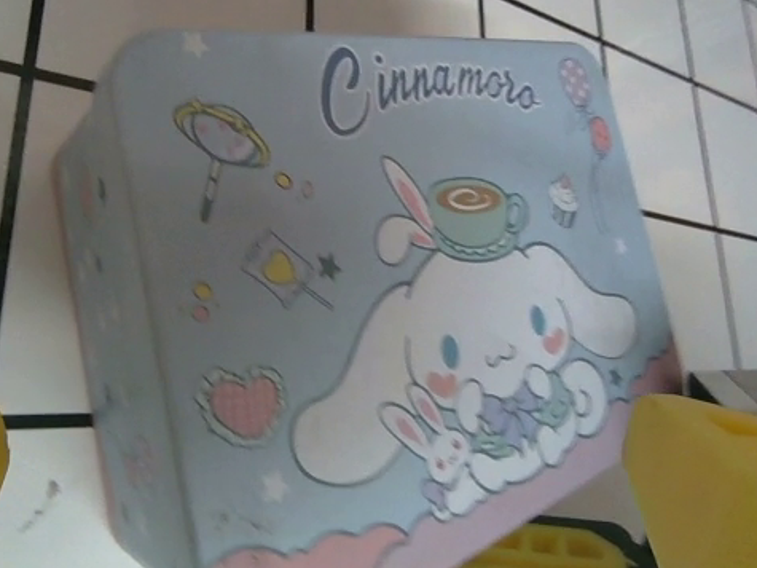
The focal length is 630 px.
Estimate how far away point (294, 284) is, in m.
0.135
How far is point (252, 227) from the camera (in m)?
0.132
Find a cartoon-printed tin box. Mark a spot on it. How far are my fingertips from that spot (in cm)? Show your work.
Where the fingertips would meet: pixel (315, 424), depth ≈ 9.4 cm
Cartoon-printed tin box: pixel (375, 331), depth ≈ 14.3 cm
Ahead = object depth − fingertip depth = 14.3 − 9.4 = 4.9 cm
Right of the fingertips ≈ 1.4 cm
Down from the fingertips ≈ -0.3 cm
Straight-line distance = √(ahead² + right² + down²) = √(4.9² + 1.4² + (-0.3)²) = 5.1 cm
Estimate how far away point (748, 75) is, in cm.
46.4
